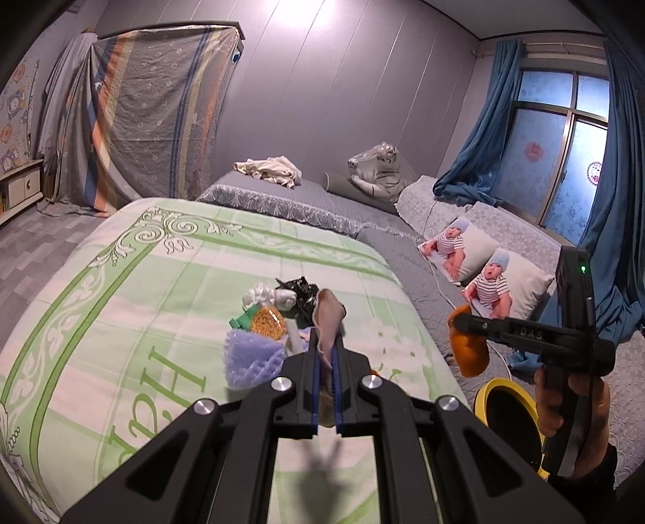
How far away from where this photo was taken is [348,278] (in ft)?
1.737

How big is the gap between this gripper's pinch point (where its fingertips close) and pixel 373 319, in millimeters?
317

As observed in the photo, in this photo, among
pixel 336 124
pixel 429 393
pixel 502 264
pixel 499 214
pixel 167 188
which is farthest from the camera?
pixel 336 124

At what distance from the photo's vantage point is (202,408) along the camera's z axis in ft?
0.198

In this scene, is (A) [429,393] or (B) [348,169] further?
(B) [348,169]

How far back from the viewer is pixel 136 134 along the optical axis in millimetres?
1263

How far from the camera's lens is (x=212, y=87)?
1.278 m

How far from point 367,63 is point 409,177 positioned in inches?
48.34

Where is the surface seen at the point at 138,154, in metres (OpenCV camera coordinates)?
(-1.429, -0.926, 1.352)

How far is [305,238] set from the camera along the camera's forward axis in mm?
633

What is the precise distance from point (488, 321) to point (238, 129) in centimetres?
235.4

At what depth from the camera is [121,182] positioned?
140.6 centimetres

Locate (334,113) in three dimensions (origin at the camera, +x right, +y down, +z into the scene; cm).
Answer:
(11.0, -147.9, 193.7)

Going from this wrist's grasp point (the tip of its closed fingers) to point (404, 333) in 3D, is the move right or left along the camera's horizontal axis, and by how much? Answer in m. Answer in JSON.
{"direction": "right", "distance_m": 0.148}

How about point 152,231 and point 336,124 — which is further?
point 336,124

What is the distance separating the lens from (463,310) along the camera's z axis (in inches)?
9.33

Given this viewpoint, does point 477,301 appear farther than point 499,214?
No

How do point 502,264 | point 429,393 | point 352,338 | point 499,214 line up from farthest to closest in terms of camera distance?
point 499,214
point 502,264
point 352,338
point 429,393

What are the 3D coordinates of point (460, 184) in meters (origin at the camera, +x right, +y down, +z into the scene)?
(1.062, -0.692, 1.618)

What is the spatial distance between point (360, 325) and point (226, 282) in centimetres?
23.5

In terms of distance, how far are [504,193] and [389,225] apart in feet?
3.724

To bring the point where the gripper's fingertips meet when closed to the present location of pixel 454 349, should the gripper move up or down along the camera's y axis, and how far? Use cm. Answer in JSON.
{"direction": "down", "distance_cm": 4.5}

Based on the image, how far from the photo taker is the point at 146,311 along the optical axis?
0.277 metres

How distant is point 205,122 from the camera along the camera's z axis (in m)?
1.415

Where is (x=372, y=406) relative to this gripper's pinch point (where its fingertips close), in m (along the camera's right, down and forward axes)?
(0.016, 0.007, -0.061)

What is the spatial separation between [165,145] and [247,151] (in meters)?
0.803

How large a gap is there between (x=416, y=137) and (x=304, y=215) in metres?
1.664
